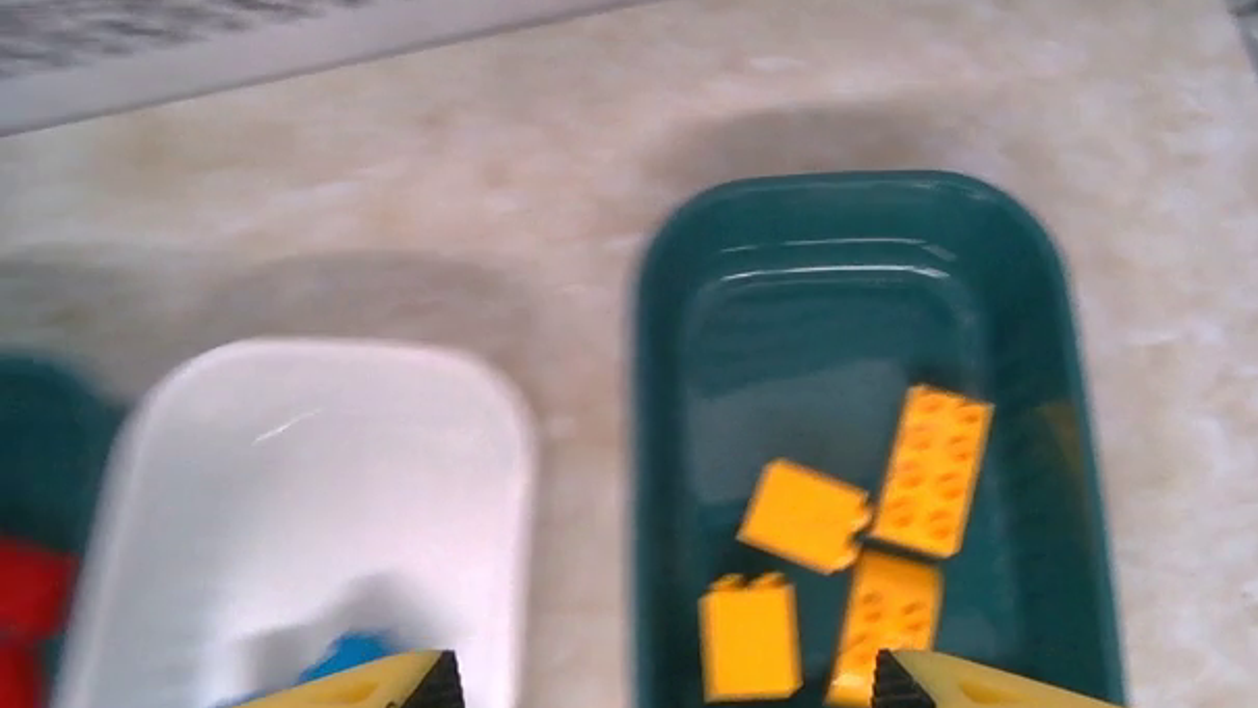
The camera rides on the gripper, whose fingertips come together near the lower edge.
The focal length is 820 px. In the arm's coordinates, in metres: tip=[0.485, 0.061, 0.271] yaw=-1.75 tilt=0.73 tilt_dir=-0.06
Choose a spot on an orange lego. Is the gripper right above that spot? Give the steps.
Orange lego: pixel (943, 426)
Spot straight below the gripper: (727, 635)
Error right in the image ≈ 0.091 m
Error up in the image ≈ 0.082 m
Image right, in the arm's axes = (cos(yaw), sin(yaw)) = (cos(-1.75), sin(-1.75)) = (-0.178, -0.984)
Image up, in the arm's axes = (-sin(yaw), cos(yaw)) = (0.984, -0.178)
Move = error right × image right + error up × image up = 0.091 × (-0.178, -0.984) + 0.082 × (0.984, -0.178) = (0.064, -0.104) m
Target = tip + move = (0.485, 0.061) + (0.064, -0.104) = (0.549, -0.043) m
Distance to move = √(0.064² + (-0.104)²) = 0.122 m
Lined up (within 0.02 m)? 0.122 ≥ 0.02, so no
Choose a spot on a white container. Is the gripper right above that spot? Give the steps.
White container: pixel (306, 488)
Spot straight below the gripper: (727, 635)
Error right in the image ≈ -0.189 m
Error up in the image ≈ 0.062 m
Image right, in the arm's axes = (cos(yaw), sin(yaw)) = (cos(-1.75), sin(-1.75)) = (-0.178, -0.984)
Image up, in the arm's axes = (-sin(yaw), cos(yaw)) = (0.984, -0.178)
Move = error right × image right + error up × image up = -0.189 × (-0.178, -0.984) + 0.062 × (0.984, -0.178) = (0.095, 0.175) m
Target = tip + move = (0.485, 0.061) + (0.095, 0.175) = (0.580, 0.236) m
Distance to move = √(0.095² + 0.175²) = 0.199 m
Lined up (within 0.02 m)? 0.199 ≥ 0.02, so no
